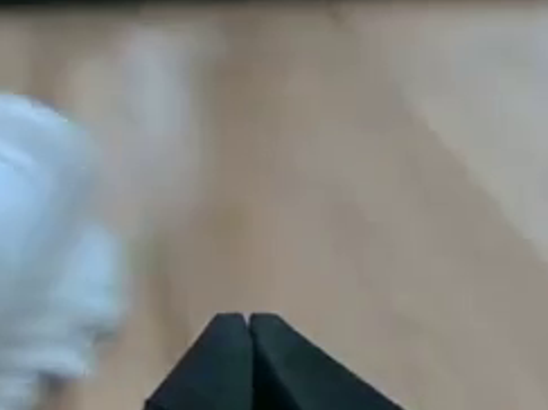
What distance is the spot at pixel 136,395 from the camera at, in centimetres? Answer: roughly 28.2 cm
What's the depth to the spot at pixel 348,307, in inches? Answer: roughly 13.2 in
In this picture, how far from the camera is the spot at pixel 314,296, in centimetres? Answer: roughly 34.0 cm
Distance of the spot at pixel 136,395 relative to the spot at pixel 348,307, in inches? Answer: roughly 4.2 in
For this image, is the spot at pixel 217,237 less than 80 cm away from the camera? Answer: yes
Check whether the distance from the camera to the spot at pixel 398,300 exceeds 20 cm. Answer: yes
